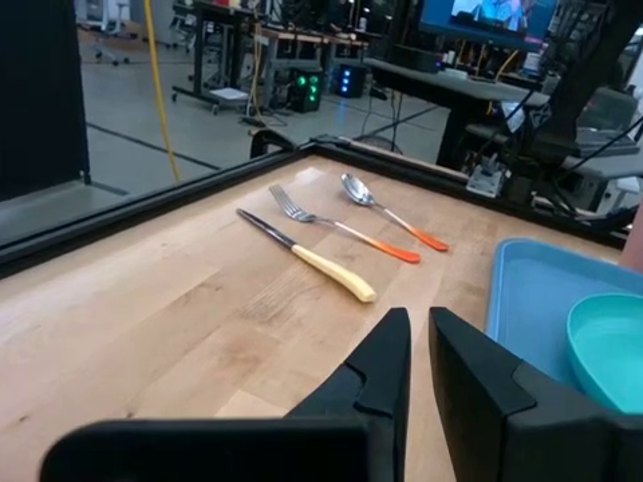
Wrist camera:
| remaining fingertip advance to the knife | 307 millimeters |
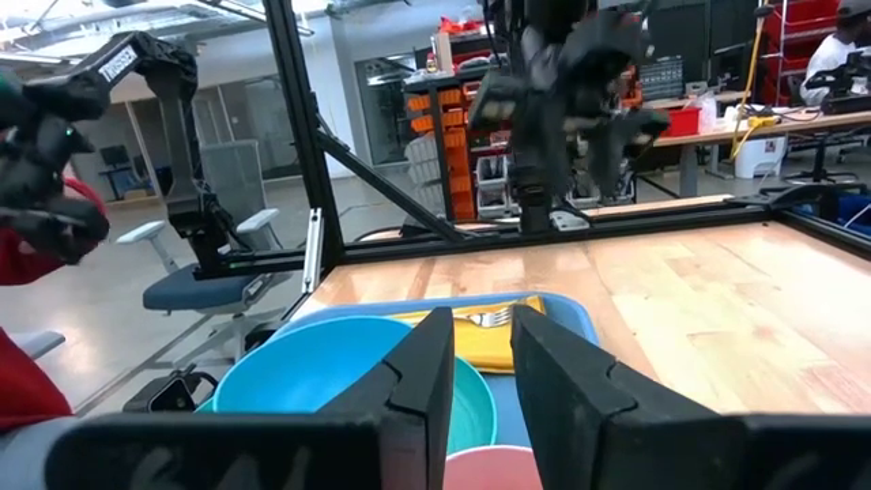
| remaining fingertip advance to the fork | 327 millimeters |
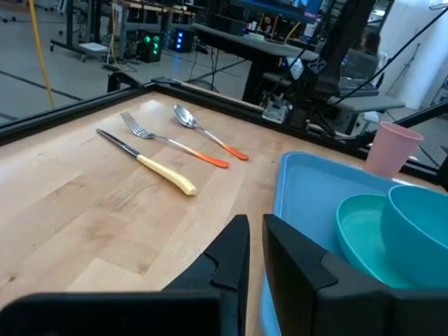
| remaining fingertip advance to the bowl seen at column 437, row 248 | 162 millimeters |
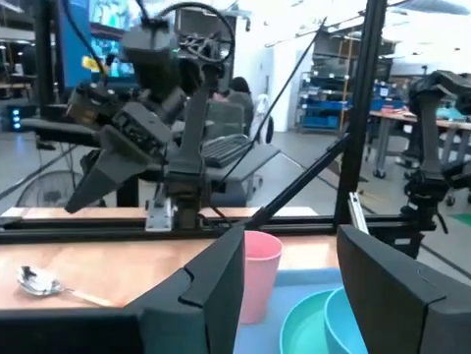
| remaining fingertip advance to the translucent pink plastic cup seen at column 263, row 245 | 307 millimeters |
